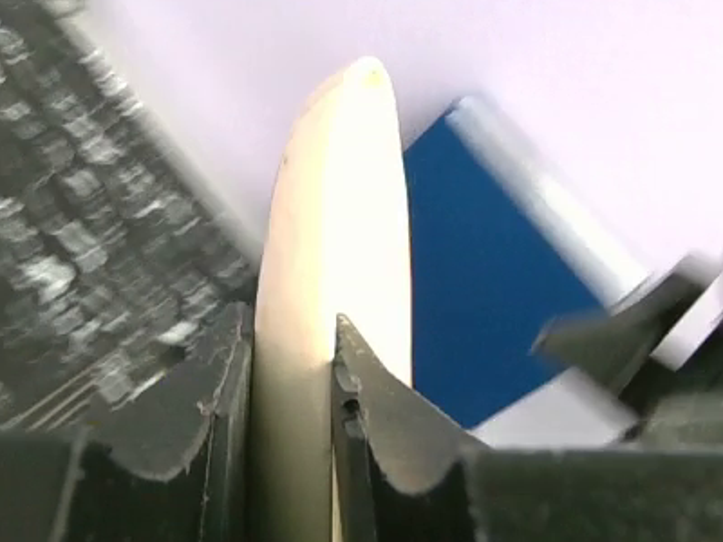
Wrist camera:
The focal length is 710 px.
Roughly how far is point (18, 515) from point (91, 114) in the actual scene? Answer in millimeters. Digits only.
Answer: 822
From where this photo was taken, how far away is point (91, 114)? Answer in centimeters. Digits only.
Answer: 78
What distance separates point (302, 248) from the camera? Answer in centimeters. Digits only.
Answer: 13
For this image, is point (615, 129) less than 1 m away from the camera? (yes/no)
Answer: Yes
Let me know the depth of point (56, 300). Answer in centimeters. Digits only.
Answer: 62
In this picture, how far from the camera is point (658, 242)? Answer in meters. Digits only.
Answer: 0.77
